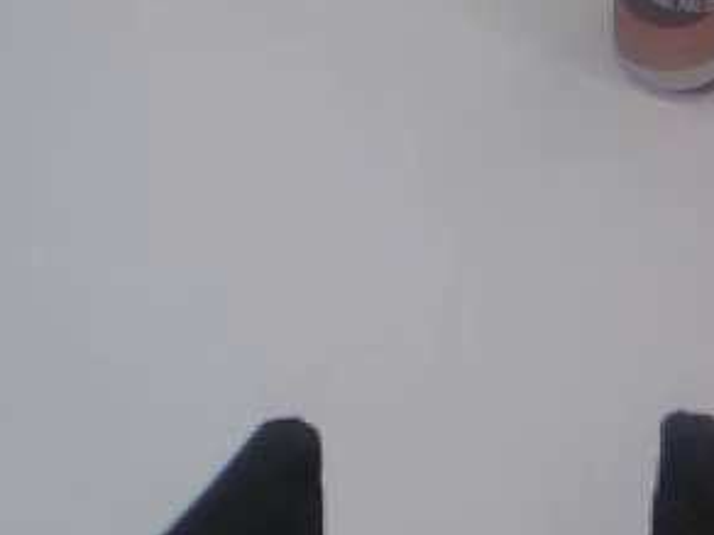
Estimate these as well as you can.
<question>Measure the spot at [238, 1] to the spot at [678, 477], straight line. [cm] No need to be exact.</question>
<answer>42</answer>
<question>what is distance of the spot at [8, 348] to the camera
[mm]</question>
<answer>422</answer>
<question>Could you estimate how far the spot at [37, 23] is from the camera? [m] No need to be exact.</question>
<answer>0.51</answer>
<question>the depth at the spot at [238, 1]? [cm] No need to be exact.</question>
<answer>50</answer>
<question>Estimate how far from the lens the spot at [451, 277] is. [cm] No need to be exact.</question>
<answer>41</answer>
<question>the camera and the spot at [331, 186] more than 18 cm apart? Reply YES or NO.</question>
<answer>YES.</answer>
